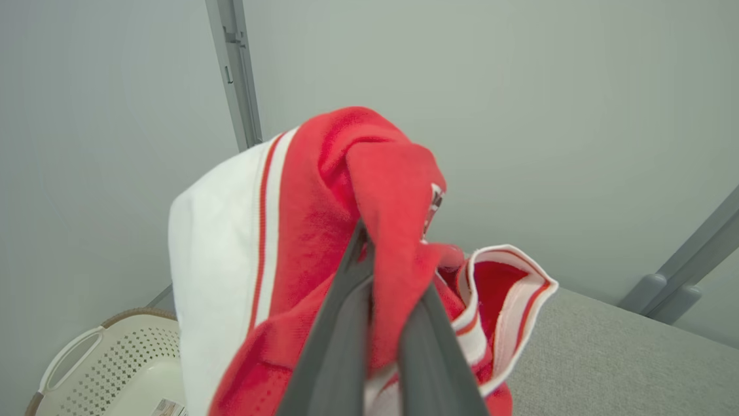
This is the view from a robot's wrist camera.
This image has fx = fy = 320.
Q: From the camera, how far is point (587, 67), in mm? Tell me briefly.
A: Looks like 470 millimetres.
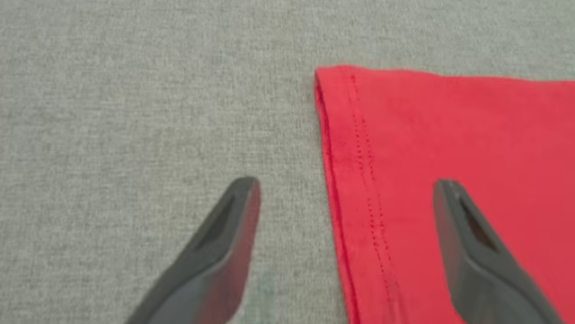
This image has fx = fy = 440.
Q: From the camera, how far is point (379, 198), in mm? Tell me briefly.
A: Looks like 182 millimetres.
